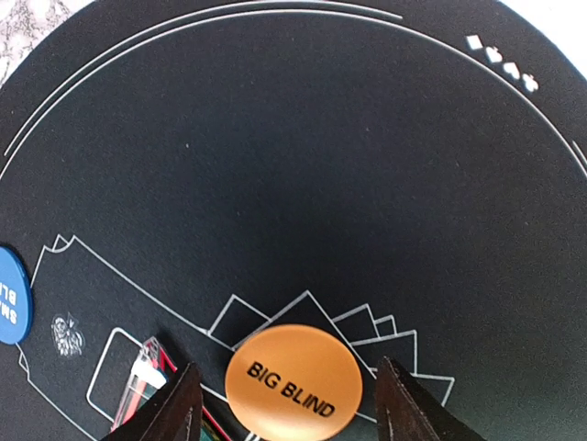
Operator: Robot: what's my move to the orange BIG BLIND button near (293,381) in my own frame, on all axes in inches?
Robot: 0.1 inches right, then 0.3 inches down, then 0.2 inches forward
